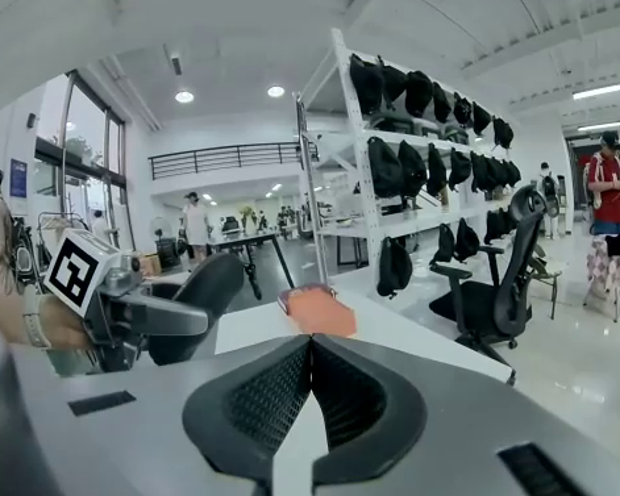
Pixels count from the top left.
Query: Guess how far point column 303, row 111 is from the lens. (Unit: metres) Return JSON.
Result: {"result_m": 1.159}
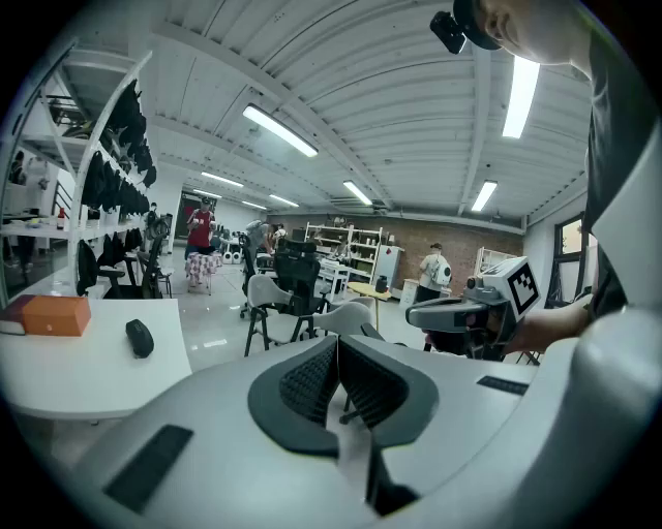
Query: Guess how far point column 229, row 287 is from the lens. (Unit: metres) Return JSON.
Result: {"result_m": 2.732}
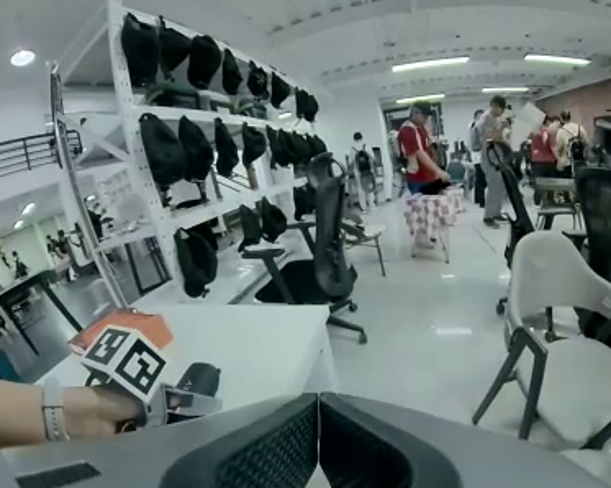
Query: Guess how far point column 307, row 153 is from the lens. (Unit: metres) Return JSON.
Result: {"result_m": 1.897}
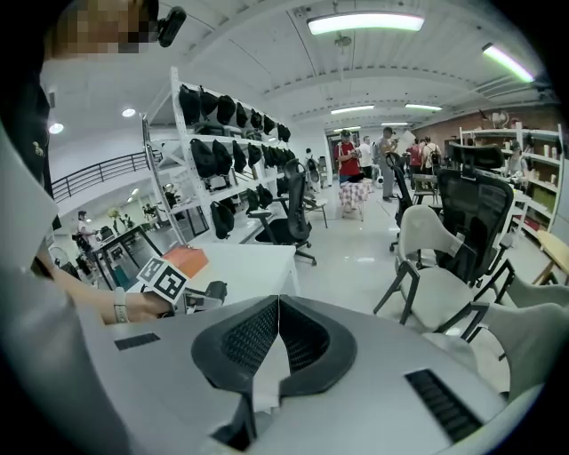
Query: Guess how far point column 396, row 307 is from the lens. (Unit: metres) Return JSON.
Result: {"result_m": 0.798}
